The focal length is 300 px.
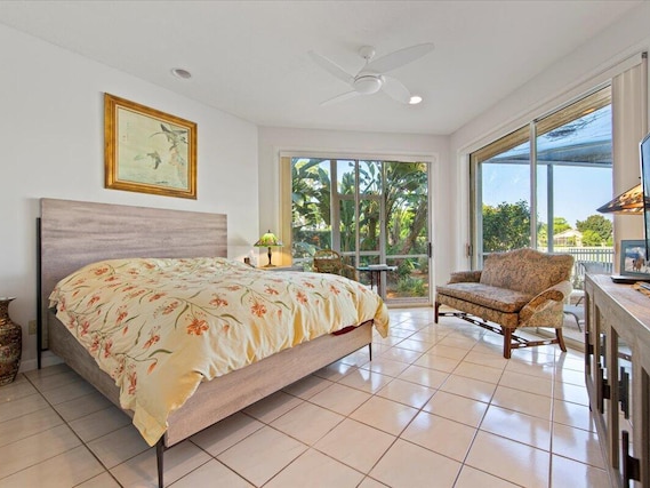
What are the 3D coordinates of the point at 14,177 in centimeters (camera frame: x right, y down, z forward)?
(-240, -51, 244)

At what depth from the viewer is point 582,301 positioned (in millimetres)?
2884

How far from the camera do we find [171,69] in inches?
117

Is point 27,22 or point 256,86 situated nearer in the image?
point 27,22

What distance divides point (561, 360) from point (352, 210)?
122 inches

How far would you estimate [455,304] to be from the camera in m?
3.14

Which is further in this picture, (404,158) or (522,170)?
(404,158)

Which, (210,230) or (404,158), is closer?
(210,230)

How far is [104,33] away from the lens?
98.0 inches

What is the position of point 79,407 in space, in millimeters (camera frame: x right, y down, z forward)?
(-1517, 1014, 1936)

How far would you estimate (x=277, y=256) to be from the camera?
4290 millimetres

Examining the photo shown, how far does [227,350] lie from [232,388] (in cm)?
26

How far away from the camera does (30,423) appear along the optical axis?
5.80ft

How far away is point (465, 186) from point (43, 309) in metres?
4.99

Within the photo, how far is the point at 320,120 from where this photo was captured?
4.13 metres

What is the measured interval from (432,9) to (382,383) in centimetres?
270

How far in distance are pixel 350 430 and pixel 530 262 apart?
2.52 m

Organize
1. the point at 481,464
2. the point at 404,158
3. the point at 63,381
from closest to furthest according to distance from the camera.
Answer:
the point at 481,464
the point at 63,381
the point at 404,158

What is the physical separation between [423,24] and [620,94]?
1.61 metres

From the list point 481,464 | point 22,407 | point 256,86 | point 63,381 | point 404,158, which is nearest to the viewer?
point 481,464

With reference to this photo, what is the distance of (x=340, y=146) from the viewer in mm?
4493

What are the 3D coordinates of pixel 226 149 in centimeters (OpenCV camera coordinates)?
(-126, -122, 395)

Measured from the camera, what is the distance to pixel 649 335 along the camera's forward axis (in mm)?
690
